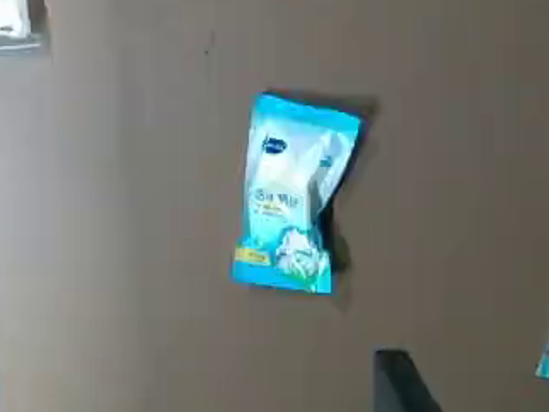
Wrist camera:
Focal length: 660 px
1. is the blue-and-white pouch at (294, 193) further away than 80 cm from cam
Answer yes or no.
No
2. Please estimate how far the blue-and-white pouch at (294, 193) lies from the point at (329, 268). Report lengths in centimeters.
7.6 cm
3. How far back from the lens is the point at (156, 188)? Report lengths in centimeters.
60.2 cm
